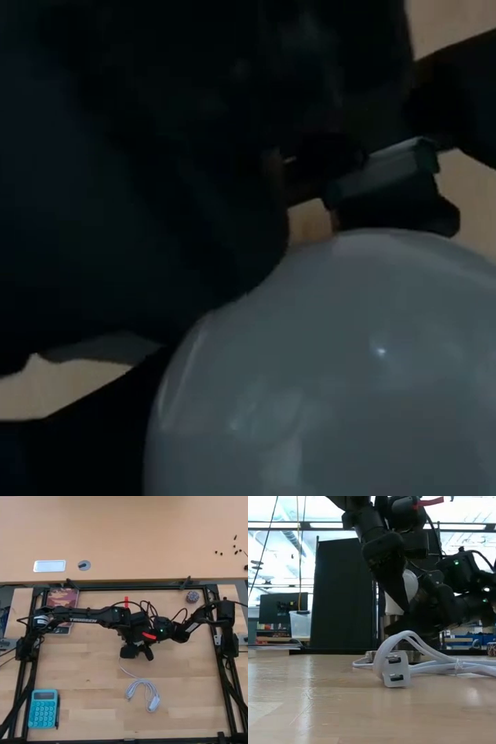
range to the white lightbulb at (397, 372) from gripper tips (millimeters)	53
